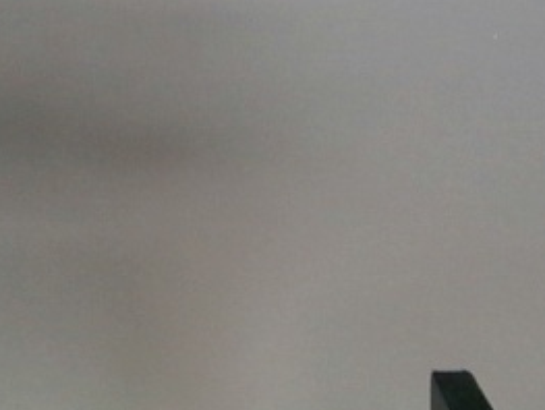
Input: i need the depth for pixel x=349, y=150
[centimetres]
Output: 65 centimetres
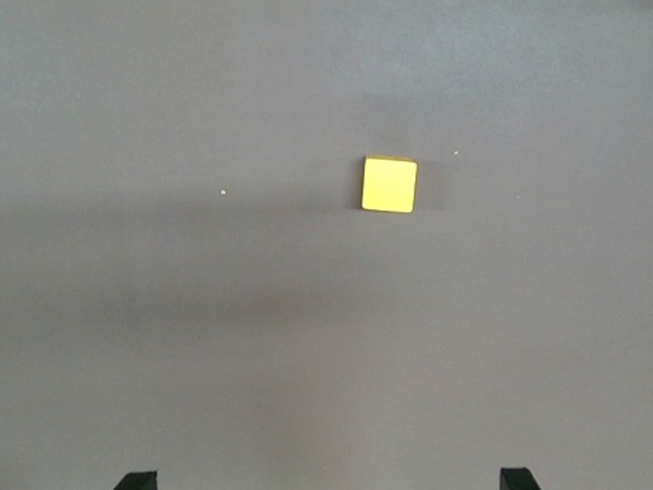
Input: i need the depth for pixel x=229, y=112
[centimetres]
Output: 60 centimetres
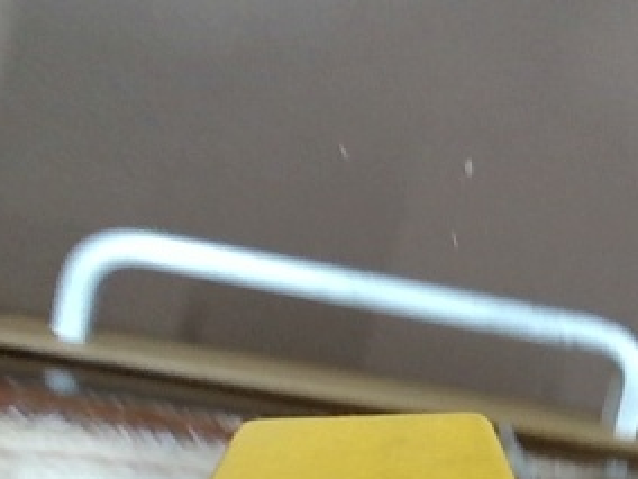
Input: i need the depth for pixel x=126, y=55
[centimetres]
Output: 37 centimetres
